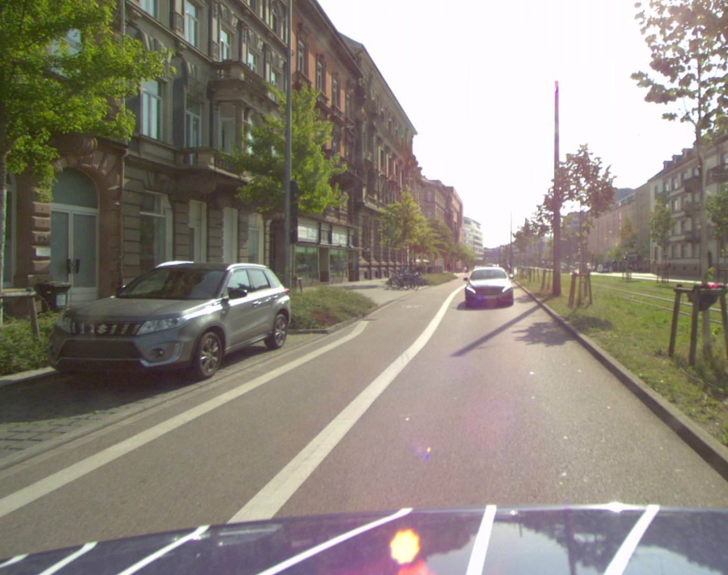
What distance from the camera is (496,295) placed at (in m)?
16.6

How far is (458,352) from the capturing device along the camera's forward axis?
359 inches

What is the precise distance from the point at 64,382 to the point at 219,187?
50.4 ft

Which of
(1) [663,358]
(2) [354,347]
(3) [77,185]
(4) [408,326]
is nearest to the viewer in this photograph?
(1) [663,358]

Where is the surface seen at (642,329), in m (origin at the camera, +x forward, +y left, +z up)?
(10.26, -6.66, -1.06)

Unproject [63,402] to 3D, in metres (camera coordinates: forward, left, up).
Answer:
(7.20, 3.48, -1.39)

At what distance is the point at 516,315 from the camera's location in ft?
47.9

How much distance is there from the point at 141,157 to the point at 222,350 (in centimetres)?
1218

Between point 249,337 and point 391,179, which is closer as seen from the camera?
point 249,337

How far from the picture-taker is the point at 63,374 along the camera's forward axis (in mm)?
6913

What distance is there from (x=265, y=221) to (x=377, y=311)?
10.1m

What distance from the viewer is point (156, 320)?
7169 mm

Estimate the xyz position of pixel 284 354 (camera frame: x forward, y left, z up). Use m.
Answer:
(10.05, 1.35, -1.28)

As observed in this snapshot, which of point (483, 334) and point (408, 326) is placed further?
point (408, 326)

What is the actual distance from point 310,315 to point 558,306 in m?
8.39

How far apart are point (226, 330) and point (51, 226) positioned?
981cm

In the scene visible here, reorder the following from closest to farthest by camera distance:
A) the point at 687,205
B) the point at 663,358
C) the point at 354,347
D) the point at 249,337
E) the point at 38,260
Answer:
the point at 663,358 → the point at 249,337 → the point at 354,347 → the point at 38,260 → the point at 687,205

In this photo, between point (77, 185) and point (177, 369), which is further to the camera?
point (77, 185)

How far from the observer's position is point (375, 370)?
8081 mm

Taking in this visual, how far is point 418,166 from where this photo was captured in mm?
65625

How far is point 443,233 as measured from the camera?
54.8 meters

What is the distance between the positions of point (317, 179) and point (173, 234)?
5.77m

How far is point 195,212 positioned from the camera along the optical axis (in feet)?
69.5
